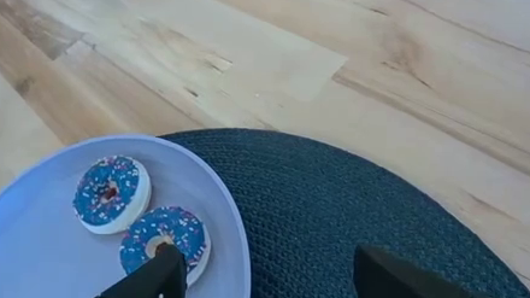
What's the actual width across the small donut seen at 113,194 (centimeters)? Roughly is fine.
5 centimeters
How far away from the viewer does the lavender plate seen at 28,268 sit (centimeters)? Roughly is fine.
24 centimeters
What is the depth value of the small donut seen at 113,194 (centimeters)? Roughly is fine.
23 centimeters
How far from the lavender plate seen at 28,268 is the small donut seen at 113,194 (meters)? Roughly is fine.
0.07 meters
